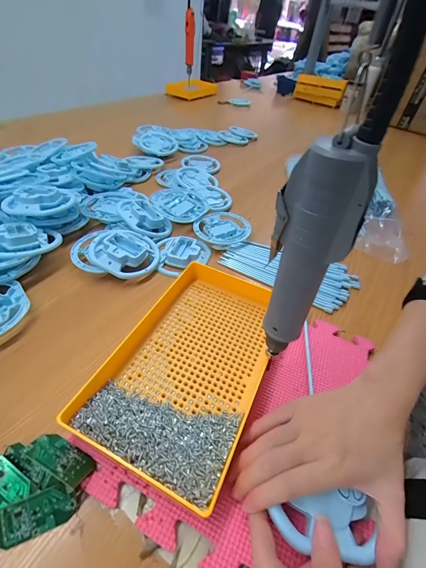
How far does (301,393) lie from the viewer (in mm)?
302

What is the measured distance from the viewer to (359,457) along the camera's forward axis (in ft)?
0.69

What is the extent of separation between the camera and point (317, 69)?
1555 millimetres

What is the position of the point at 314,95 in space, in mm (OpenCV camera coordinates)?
(516, -958, 1384)

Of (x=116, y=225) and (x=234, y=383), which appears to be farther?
(x=116, y=225)

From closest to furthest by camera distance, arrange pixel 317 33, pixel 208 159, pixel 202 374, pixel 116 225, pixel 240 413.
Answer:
1. pixel 240 413
2. pixel 202 374
3. pixel 116 225
4. pixel 208 159
5. pixel 317 33

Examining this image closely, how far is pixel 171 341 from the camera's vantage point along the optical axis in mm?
325

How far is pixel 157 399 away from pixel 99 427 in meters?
0.06

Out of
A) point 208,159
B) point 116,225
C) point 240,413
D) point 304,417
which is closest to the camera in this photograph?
point 304,417

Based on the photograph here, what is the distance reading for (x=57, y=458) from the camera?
23.5 cm

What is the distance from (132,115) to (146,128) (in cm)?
50.4

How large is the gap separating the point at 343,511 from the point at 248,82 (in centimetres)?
192.3

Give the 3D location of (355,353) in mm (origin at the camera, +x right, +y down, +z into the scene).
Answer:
(184, 90, 352)

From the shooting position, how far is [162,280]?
420mm

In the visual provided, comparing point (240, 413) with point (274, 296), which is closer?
point (274, 296)

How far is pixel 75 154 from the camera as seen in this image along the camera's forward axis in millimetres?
606

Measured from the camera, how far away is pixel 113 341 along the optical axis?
0.35 metres

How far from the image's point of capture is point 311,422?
232 mm

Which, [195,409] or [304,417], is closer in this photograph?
[304,417]

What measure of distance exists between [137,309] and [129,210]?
0.627ft

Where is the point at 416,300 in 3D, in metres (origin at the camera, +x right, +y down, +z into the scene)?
(0.218, 0.017, 0.291)

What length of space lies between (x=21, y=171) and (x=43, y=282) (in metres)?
0.27

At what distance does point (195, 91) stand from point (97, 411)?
141.5cm
